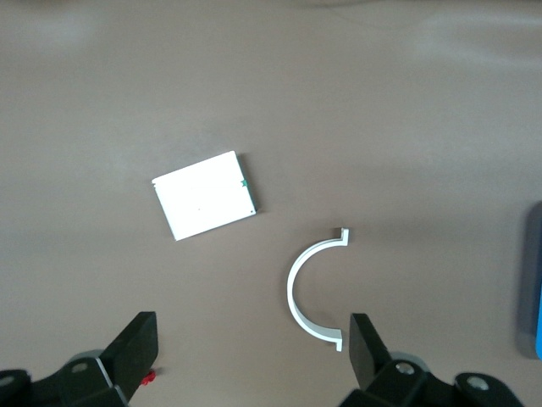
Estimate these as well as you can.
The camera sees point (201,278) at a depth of 54.4 cm.
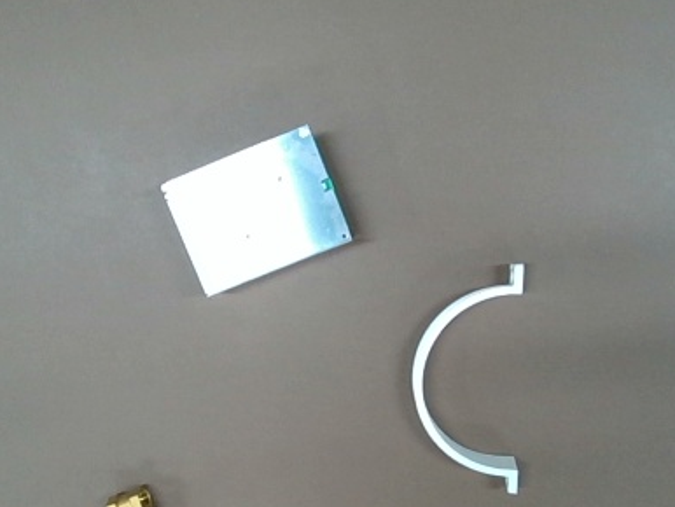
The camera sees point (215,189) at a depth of 55.7 cm.
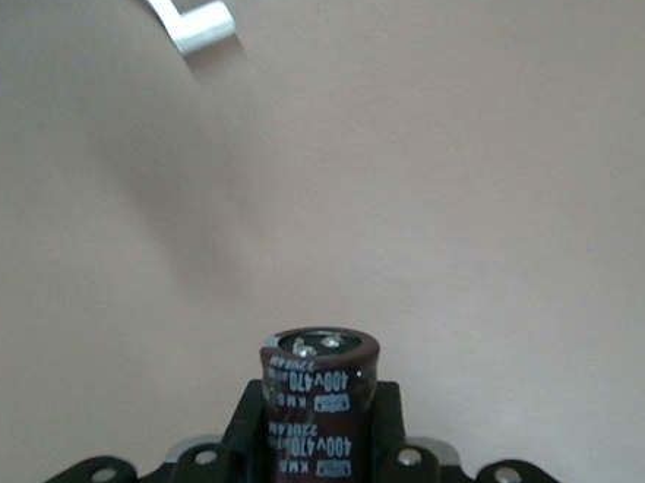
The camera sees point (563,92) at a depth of 26.4 cm.
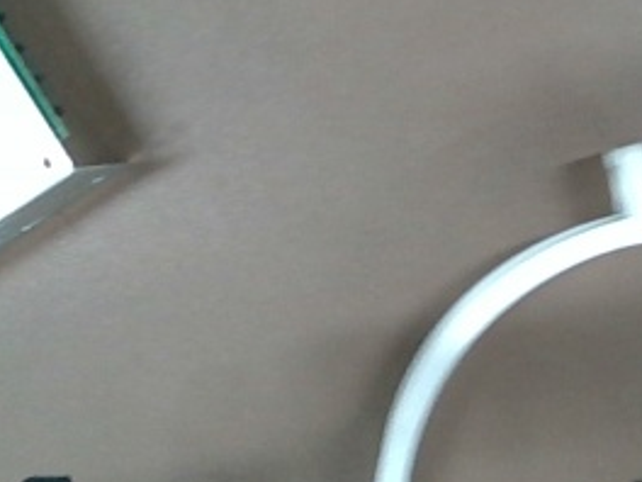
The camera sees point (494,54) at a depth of 25.8 cm.
